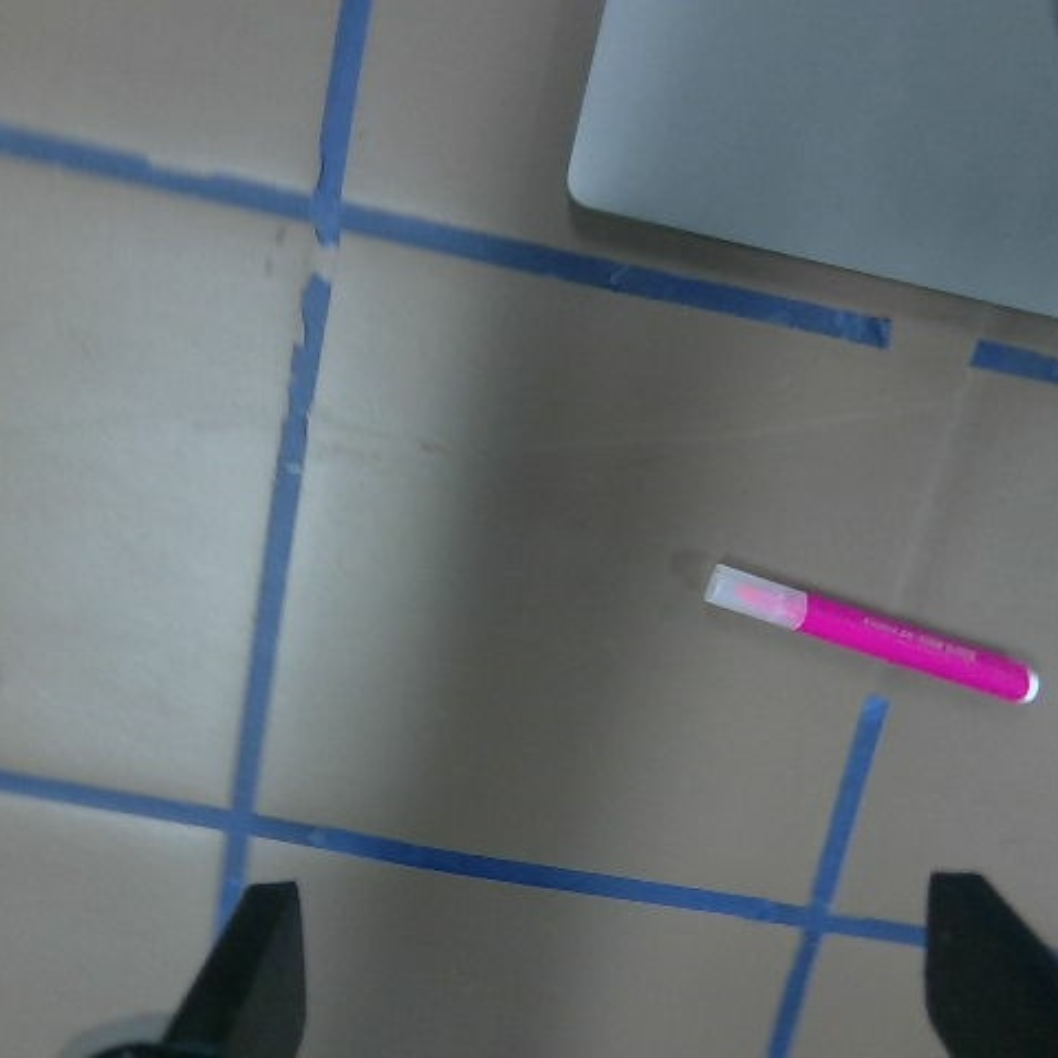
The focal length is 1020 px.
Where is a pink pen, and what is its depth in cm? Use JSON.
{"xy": [915, 649], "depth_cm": 39.2}
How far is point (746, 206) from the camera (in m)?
0.353
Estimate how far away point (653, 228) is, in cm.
36.3
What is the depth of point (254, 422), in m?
0.379
